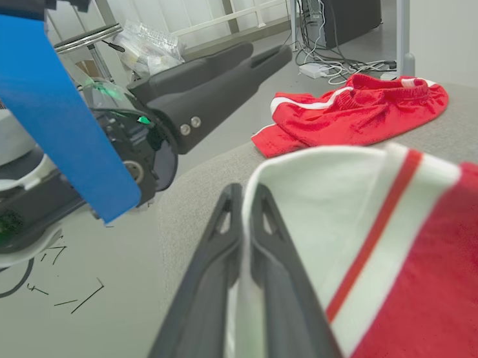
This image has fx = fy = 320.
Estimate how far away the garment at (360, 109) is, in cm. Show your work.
True size ~ 23.1 cm
Edge pixels: (273, 121), (448, 98)
Size in pixels = sqrt((448 - 273)**2 + (121 - 98)**2) = 177 px
Distance from the camera = focal length * true size / size in pixels = 320 * 23.1 / 177 = 41.8 cm
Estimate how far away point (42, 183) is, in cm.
11.9
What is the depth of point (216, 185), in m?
0.394
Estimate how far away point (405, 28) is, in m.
0.898
